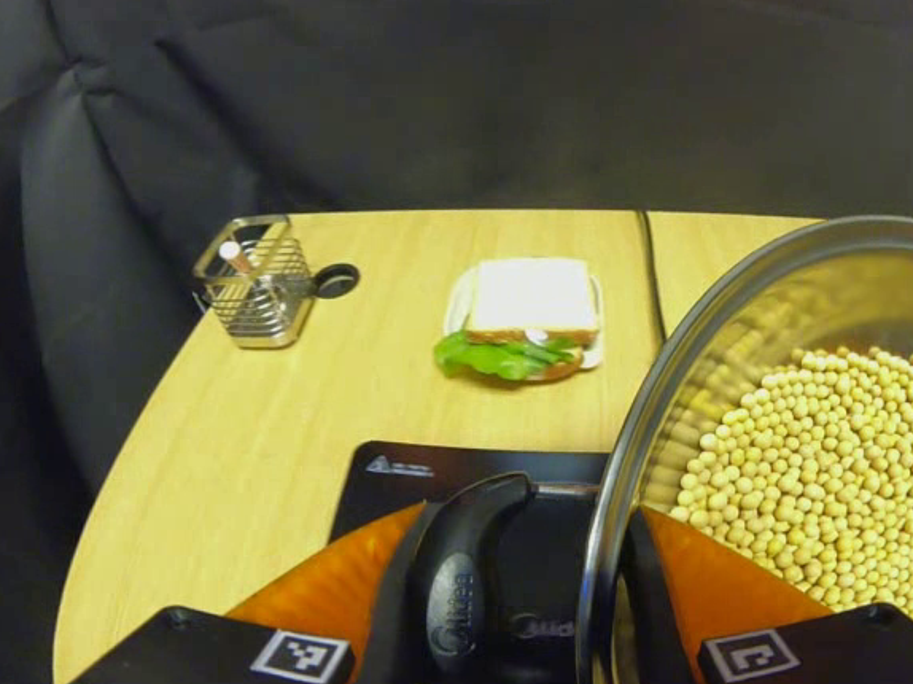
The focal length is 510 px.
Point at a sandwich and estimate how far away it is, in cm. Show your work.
Location: (527, 333)
Edge pixels: (458, 319), (600, 319)
Apparent size = 600 - 458 = 142 px
Physical size ≈ 10.9 cm
Depth = focal length · physical size / apparent size = 510 · 10.9 / 142 = 39.1 cm
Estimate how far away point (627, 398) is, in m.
0.369
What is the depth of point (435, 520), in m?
0.125
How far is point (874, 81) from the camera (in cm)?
45.8
